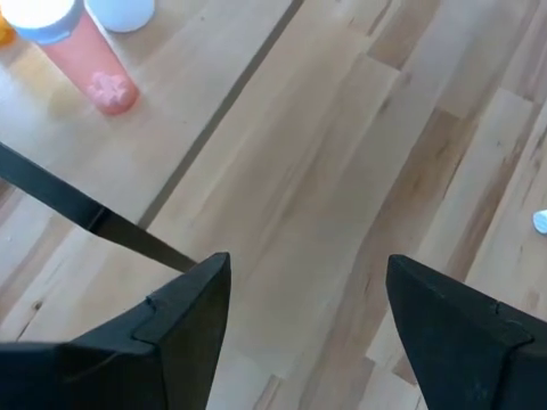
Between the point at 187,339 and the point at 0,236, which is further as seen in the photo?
the point at 0,236

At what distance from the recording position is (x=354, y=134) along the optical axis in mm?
338

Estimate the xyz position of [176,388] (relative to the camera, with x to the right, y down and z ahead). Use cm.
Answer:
(-1.7, 3.3, 6.5)

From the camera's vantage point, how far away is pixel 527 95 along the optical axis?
0.341 m

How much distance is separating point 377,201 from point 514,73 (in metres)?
0.190

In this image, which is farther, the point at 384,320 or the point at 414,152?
the point at 414,152

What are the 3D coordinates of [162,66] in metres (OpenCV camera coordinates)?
(-0.058, -0.072, 0.194)

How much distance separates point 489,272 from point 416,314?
0.841 ft

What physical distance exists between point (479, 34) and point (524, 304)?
0.858ft

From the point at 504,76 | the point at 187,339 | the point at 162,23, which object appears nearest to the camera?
the point at 187,339

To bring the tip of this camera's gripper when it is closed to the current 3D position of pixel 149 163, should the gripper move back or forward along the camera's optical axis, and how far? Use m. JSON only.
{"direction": "forward", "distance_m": 0.070}

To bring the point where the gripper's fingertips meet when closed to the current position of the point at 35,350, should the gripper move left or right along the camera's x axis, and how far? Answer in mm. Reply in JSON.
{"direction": "left", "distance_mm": 35}

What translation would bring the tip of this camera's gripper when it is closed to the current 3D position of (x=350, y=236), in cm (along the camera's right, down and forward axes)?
(5.3, 0.7, 20.3)

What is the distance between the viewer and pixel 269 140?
0.341 meters

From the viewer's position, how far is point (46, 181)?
0.142 meters

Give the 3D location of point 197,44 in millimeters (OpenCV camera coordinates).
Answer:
(-40, -85, 196)

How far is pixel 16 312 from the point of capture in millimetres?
309

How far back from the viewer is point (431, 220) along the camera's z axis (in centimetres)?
31.2

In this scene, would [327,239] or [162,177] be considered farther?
[327,239]

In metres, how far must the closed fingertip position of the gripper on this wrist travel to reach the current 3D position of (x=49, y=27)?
0.125

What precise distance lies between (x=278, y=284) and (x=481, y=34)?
317 millimetres

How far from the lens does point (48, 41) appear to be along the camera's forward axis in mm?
135

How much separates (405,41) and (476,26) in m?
0.076

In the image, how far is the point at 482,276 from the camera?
297mm

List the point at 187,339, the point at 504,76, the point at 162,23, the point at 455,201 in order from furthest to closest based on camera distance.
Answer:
the point at 504,76 → the point at 455,201 → the point at 162,23 → the point at 187,339

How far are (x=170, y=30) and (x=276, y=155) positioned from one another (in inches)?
6.16

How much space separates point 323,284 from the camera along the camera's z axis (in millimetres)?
303
